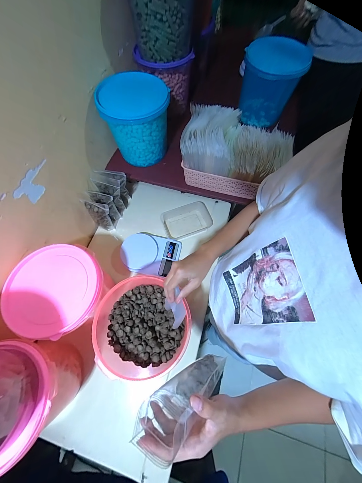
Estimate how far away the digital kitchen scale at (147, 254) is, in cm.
61.7
